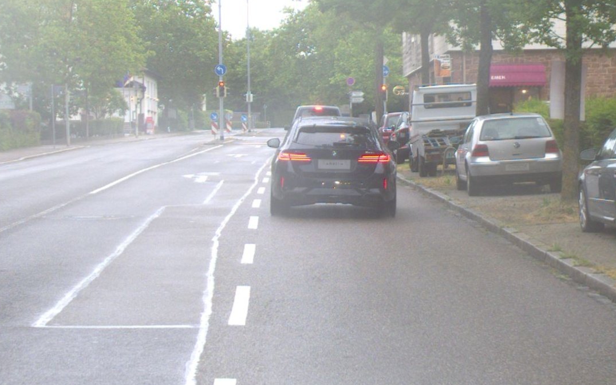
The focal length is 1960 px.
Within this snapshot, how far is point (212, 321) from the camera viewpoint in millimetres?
14534

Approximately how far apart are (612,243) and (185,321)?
873 centimetres

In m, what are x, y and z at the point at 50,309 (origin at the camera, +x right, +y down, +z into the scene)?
(-2.01, 0.91, 15.33)

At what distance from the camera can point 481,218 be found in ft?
93.8

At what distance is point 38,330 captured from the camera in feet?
45.1

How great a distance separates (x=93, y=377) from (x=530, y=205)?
64.3 ft

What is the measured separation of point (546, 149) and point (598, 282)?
1599 cm

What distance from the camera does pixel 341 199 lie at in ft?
93.9

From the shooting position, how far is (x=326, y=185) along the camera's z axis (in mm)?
28381

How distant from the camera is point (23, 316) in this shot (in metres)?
14.7

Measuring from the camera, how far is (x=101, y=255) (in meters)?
20.6

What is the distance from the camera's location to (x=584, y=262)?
19.9 meters

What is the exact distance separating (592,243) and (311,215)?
7357 millimetres

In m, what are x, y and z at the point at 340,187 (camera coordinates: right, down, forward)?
(0.48, -0.06, 28.61)

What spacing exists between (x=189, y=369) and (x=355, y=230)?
13839 millimetres

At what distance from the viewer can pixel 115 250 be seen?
70.6ft

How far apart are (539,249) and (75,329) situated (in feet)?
30.9

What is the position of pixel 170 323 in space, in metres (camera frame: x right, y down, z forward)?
(-1.02, 0.97, 14.63)
